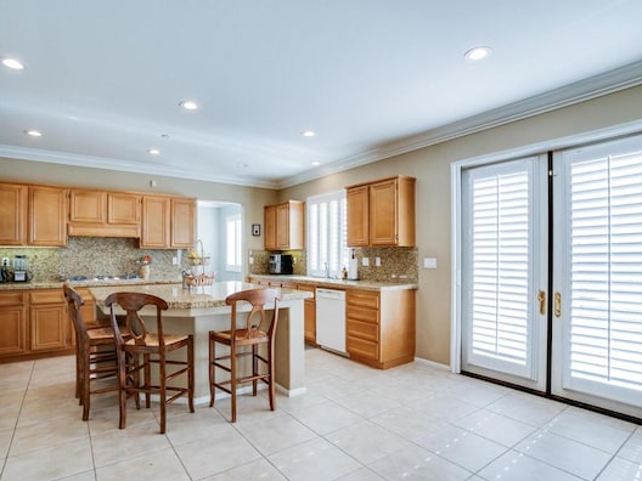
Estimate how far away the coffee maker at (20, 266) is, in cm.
488.3
